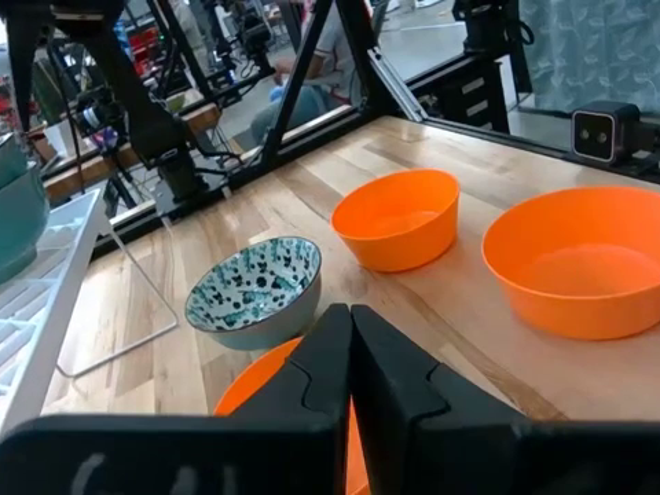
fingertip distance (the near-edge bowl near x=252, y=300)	31.6 cm.
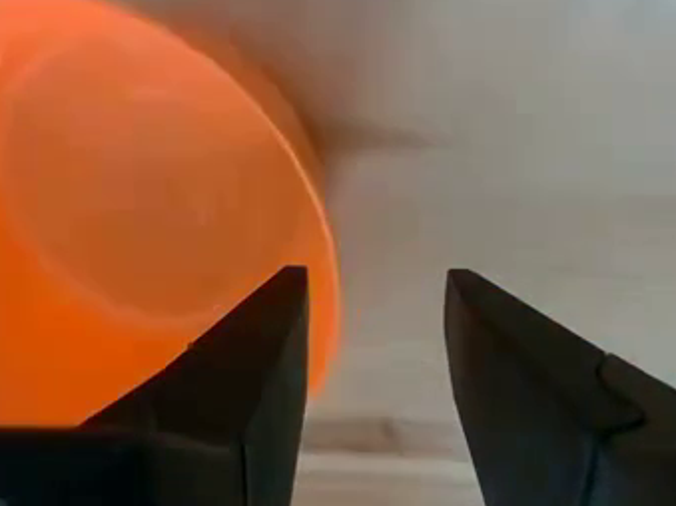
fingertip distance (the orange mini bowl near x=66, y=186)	11.3 cm.
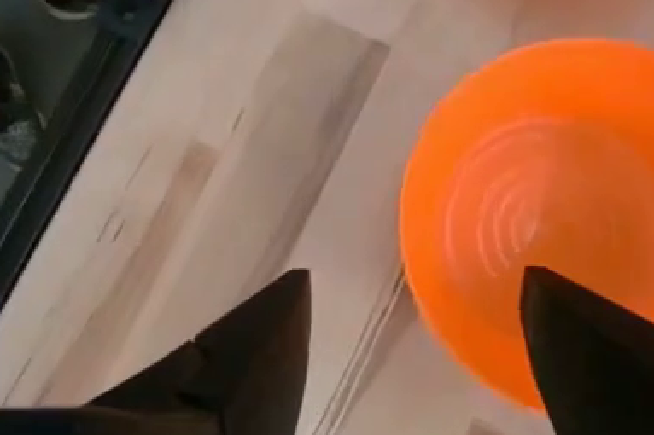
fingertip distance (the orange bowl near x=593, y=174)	13.3 cm.
